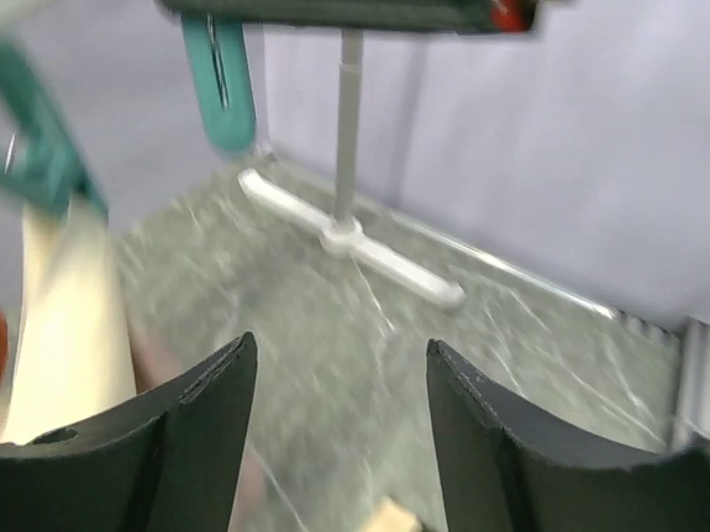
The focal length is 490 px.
In the pointing direction, the distance still to close between the jaws and the teal clothespin located at [215, 41] is 1.8 inches.
Compared with the jaws, the teal clothespin located at [215, 41] is off to the left.
